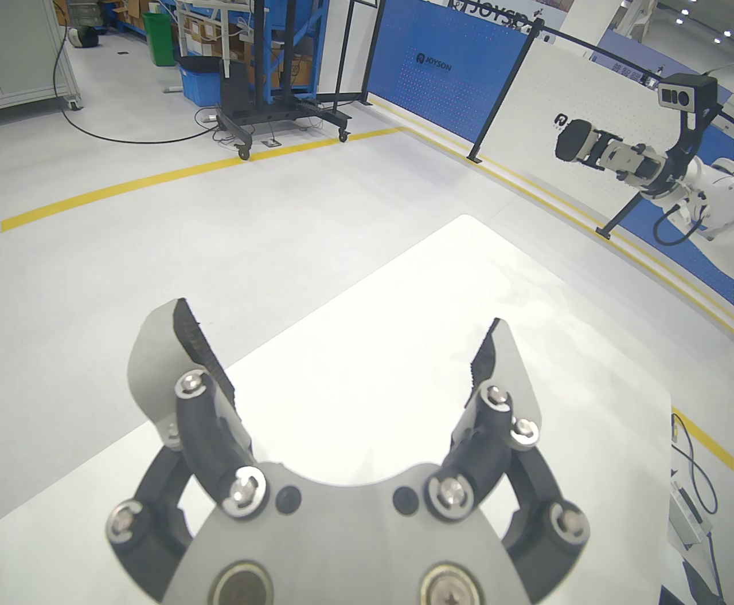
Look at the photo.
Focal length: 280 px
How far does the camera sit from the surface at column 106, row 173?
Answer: 144.0 centimetres
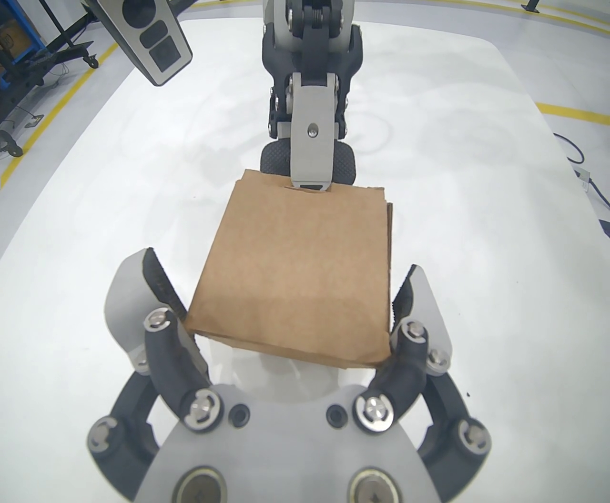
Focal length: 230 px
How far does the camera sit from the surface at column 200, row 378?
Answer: 6.5 centimetres
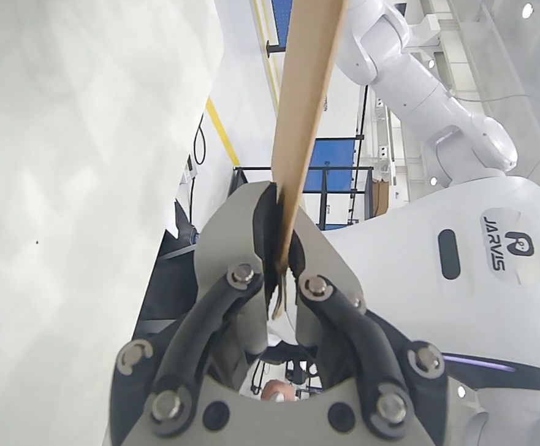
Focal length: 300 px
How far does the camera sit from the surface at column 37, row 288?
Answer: 24.6 centimetres
